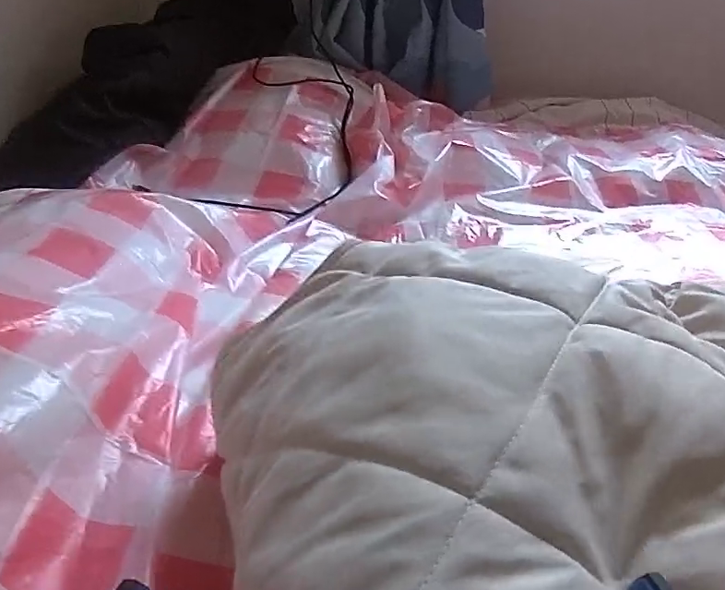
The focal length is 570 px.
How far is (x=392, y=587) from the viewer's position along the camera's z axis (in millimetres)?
106

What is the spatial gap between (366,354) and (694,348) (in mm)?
109

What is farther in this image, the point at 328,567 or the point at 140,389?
the point at 140,389

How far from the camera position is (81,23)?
87.3cm

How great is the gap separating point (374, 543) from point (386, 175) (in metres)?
0.623

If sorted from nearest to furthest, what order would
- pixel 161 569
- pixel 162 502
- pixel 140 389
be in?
pixel 161 569 → pixel 162 502 → pixel 140 389

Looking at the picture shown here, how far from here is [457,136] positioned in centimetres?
79.9

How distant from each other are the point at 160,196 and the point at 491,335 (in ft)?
1.436

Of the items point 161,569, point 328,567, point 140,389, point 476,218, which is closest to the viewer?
point 328,567

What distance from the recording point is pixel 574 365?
0.152 meters

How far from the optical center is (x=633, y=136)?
876 mm

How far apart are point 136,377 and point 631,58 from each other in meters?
1.134

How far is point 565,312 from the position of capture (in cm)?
18.0

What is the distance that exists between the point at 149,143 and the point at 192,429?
1.649ft

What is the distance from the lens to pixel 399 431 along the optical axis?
0.142 m

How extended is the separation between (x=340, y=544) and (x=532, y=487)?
4.7cm

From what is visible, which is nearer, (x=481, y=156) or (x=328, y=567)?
(x=328, y=567)

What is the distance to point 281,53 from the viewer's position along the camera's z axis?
3.139 feet

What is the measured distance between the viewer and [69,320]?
31.5 centimetres

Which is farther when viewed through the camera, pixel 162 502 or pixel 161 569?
pixel 162 502

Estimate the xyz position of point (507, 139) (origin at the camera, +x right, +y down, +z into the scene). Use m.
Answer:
(0.217, -0.246, 0.838)

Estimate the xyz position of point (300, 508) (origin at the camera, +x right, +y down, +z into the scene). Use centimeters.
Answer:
(-1.6, 5.4, 13.7)

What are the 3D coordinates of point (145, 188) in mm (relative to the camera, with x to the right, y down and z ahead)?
(-255, -136, 638)
